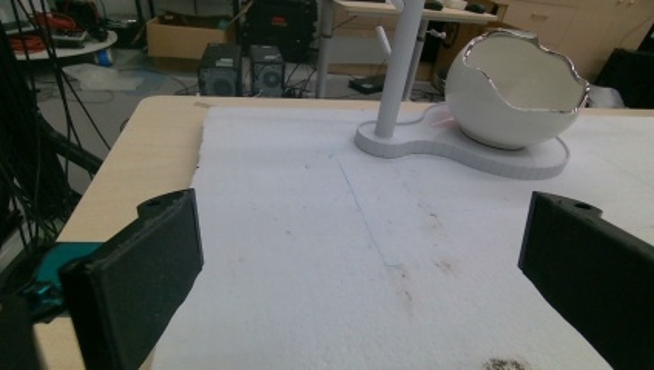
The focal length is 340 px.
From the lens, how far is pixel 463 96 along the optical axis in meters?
0.340

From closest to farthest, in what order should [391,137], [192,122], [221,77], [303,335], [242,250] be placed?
[303,335] < [242,250] < [391,137] < [192,122] < [221,77]

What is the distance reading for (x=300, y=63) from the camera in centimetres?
269.6

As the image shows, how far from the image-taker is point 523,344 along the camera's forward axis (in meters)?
0.190

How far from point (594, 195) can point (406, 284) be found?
0.252 metres

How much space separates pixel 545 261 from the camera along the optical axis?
0.085m

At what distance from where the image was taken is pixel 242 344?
0.568ft

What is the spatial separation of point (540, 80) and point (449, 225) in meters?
0.236

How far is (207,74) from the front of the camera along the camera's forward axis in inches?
55.07

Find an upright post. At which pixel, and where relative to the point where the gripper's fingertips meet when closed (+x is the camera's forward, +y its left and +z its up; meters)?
(400,70), offset (0.198, -0.058, 0.115)

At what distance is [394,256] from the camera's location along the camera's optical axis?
0.770ft

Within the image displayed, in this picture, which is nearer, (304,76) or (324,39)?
(324,39)

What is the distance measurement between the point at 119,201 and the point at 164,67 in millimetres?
2393

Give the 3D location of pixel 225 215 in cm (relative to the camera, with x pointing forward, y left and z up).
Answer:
(25.1, 7.6, -2.2)

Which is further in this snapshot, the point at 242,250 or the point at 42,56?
the point at 42,56

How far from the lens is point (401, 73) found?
315 mm

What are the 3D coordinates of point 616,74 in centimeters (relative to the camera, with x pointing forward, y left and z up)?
(256.0, -222.5, 85.0)

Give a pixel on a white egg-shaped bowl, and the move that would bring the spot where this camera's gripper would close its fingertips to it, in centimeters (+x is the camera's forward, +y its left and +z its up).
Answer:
(517, 93), offset (28.4, -21.7, 11.7)

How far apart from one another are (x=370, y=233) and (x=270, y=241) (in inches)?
2.93
